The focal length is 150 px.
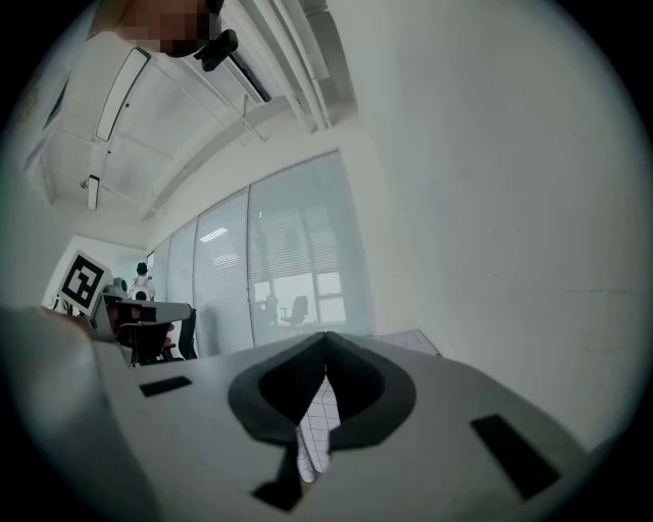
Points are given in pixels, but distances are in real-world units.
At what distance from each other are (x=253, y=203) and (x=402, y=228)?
140.1 cm

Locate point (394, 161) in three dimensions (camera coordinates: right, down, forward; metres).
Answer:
(0.381, -0.538, 0.737)

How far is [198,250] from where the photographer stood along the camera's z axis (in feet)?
5.445

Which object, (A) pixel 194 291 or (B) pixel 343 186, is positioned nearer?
(B) pixel 343 186

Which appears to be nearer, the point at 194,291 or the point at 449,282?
the point at 449,282

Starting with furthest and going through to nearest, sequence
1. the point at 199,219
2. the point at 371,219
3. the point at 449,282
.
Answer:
1. the point at 199,219
2. the point at 371,219
3. the point at 449,282

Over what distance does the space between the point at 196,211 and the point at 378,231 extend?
8.052 feet

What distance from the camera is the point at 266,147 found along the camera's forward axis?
1.558m

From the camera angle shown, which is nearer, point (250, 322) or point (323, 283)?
point (323, 283)

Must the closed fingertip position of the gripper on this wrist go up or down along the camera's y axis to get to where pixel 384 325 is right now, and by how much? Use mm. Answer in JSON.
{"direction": "down", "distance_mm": 400}

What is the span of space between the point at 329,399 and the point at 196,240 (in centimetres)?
229.8

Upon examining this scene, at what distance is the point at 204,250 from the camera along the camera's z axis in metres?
1.614

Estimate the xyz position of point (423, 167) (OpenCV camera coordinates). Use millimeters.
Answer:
(342, -315, 440)

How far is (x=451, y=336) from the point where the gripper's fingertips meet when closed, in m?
0.582

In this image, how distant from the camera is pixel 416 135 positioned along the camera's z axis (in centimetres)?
39.7

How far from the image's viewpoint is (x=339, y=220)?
114.9cm

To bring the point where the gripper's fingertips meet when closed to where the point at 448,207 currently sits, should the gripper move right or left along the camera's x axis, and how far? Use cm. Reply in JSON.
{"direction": "right", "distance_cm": 35.8}

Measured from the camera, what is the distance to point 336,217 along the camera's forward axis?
1161mm

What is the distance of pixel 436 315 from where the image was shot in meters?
0.557

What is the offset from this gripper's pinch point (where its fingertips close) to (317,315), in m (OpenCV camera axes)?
(-0.054, 0.375, 0.990)

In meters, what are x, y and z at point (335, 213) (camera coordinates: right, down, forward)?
(0.071, -0.344, 1.168)

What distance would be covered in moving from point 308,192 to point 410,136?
0.958m

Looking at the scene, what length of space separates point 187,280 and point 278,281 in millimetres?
1570

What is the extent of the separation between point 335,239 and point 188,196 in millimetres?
2769

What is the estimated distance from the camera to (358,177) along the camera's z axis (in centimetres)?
115.1

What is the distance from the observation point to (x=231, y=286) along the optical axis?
1383 millimetres

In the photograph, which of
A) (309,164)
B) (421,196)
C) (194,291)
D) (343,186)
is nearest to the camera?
(421,196)
